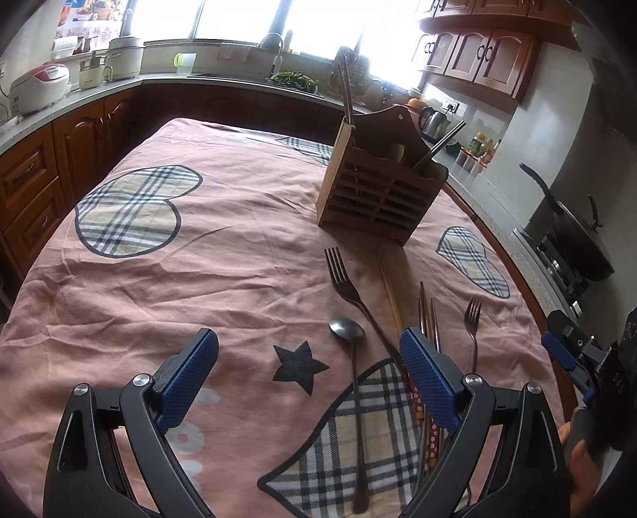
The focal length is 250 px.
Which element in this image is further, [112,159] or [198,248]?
[112,159]

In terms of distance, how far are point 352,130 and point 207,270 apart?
0.704ft

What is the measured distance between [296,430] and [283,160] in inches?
17.25

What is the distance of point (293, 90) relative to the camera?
112.4 cm

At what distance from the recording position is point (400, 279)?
0.295 meters

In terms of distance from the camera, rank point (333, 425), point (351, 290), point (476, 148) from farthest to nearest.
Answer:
1. point (476, 148)
2. point (351, 290)
3. point (333, 425)

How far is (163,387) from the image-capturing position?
0.214 feet

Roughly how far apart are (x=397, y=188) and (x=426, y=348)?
0.805 ft

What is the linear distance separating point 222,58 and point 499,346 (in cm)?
205.2

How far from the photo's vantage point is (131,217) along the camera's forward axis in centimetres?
22.9

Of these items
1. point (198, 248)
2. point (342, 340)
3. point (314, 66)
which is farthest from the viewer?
point (314, 66)

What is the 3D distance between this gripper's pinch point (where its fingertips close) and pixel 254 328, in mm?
76

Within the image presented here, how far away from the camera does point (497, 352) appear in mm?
240

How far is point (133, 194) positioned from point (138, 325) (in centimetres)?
19.8

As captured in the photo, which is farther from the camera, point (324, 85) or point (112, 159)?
point (324, 85)

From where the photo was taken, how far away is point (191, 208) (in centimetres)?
27.0

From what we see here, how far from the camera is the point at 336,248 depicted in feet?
0.901

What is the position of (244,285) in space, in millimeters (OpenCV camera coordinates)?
(-56, 22, 219)

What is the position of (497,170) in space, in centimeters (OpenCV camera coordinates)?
(82.4, -39.4, 77.1)

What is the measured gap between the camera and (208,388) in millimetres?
146

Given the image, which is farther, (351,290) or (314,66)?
(314,66)

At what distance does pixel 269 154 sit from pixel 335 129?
989 mm

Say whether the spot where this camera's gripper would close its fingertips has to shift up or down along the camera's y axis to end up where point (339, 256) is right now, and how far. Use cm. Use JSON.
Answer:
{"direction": "up", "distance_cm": 4.0}

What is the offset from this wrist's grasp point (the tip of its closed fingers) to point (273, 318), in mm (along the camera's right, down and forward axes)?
(-28, 14, 73)

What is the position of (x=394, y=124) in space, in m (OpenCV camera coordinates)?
(0.122, -0.189, 0.286)

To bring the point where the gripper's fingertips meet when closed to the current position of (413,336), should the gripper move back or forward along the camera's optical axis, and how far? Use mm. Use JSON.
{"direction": "back", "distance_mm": 26}

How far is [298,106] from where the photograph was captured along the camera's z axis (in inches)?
44.98
